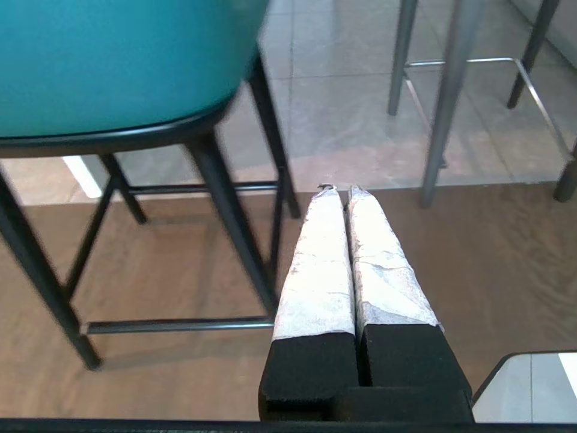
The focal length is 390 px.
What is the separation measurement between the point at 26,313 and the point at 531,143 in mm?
1408

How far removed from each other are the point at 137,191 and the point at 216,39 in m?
0.68

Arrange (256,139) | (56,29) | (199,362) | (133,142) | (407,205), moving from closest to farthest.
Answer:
1. (56,29)
2. (133,142)
3. (199,362)
4. (407,205)
5. (256,139)

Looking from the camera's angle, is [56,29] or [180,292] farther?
[180,292]

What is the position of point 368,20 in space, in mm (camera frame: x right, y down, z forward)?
(368, -899, 1772)

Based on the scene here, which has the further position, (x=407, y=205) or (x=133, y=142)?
(x=407, y=205)

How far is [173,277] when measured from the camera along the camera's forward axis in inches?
36.66

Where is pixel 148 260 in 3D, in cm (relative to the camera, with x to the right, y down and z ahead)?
(-34.0, 10.8, 97.0)

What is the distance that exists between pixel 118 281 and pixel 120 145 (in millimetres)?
655

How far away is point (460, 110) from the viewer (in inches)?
50.04

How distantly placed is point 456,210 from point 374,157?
0.29 meters

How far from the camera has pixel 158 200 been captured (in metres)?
1.11

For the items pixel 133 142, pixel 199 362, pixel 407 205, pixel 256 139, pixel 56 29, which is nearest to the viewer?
pixel 56 29

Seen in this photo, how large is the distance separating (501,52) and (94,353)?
170.3cm

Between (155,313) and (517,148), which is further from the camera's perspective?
(517,148)

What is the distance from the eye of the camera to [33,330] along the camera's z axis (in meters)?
0.87

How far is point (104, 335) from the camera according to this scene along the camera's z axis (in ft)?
2.79

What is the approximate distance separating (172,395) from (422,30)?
5.525 ft

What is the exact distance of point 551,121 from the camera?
976mm

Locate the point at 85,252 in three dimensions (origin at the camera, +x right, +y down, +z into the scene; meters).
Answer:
(-0.383, 0.069, 0.758)

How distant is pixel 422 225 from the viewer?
0.97m

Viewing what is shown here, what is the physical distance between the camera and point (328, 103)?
1.36 metres

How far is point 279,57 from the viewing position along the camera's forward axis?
5.239 feet
